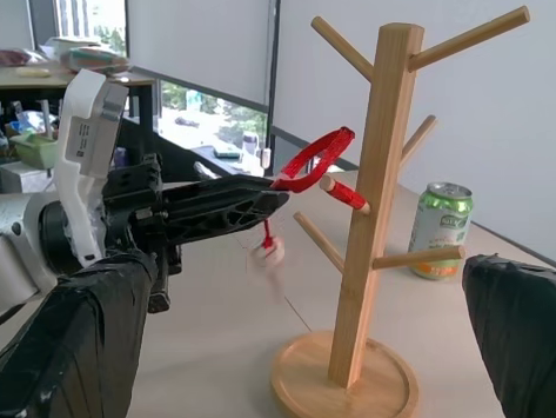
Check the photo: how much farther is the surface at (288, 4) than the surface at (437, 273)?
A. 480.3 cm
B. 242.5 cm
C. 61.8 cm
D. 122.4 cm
C.
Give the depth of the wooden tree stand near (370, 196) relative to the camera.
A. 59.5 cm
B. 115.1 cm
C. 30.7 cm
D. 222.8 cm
C.
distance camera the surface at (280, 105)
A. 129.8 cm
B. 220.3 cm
A.
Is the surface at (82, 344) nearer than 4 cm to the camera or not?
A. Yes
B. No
B.
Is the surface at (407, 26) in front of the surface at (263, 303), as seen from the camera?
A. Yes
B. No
A.
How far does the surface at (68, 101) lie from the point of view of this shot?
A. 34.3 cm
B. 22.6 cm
B.
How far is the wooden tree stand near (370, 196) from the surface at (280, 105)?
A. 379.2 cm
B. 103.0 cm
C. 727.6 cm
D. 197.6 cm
B.
